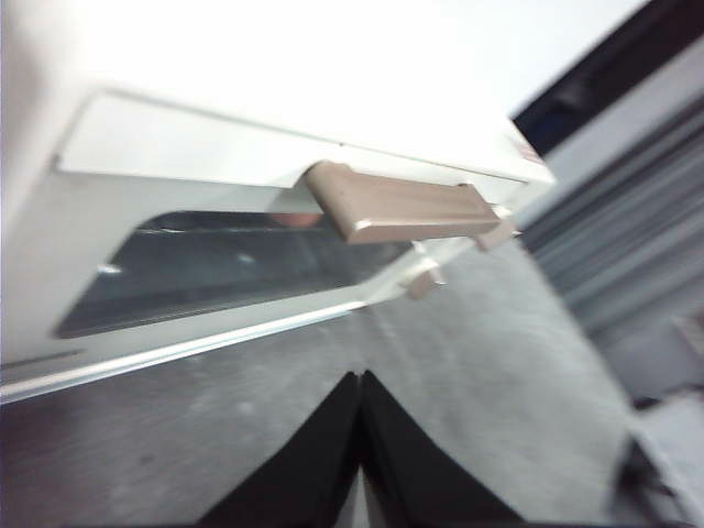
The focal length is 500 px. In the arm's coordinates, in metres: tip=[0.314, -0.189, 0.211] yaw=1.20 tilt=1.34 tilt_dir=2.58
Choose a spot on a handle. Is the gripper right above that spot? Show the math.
Handle: pixel (402, 210)
Where the gripper would land: below the image
Offset right in the image ≈ 0.009 m
Offset up in the image ≈ 0.074 m
Image right, in the arm's axes = (cos(yaw), sin(yaw)) = (cos(1.20), sin(1.20)) = (0.362, 0.932)
Image up, in the arm's axes = (-sin(yaw), cos(yaw)) = (-0.932, 0.362)
Move = offset right × image right + offset up × image up = 0.009 × (0.362, 0.932) + 0.074 × (-0.932, 0.362) = (-0.066, 0.035) m
Goal = tip + move = (0.314, -0.189) + (-0.066, 0.035) = (0.248, -0.154) m
Length of the move = √((-0.066)² + 0.035²) = 0.075 m
Lined up (within 0.02 m)? 0.075 ≥ 0.02, so no
